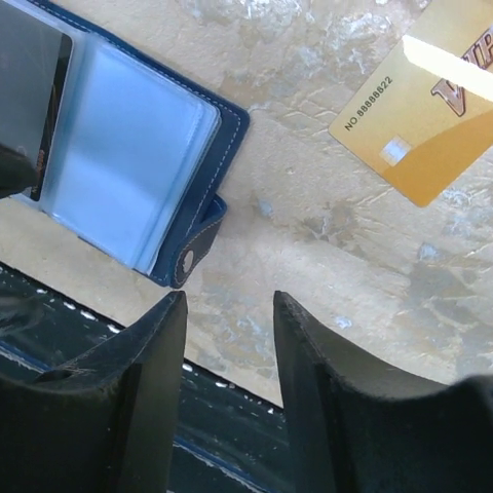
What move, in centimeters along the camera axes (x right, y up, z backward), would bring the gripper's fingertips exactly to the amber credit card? 9.1, 8.7, 0.1
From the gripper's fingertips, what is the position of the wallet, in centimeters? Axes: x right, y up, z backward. -4.5, 6.7, -3.7
